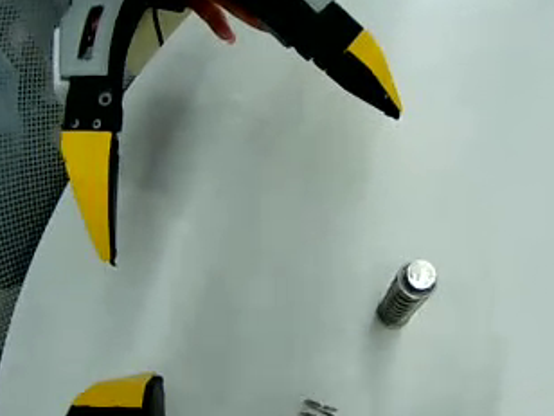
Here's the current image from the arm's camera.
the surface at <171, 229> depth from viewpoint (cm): 21.8
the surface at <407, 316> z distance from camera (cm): 16.4
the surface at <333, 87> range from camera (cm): 26.7
